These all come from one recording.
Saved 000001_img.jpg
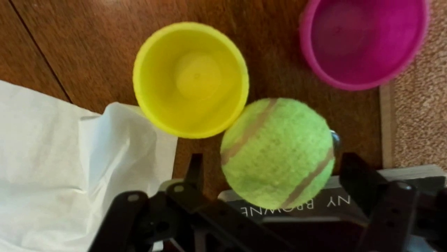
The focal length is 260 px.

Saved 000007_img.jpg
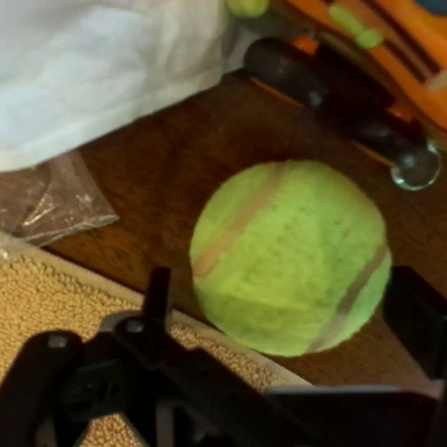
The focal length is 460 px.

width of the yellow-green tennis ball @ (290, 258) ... 64 millimeters
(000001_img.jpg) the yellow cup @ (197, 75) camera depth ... 160 millimeters
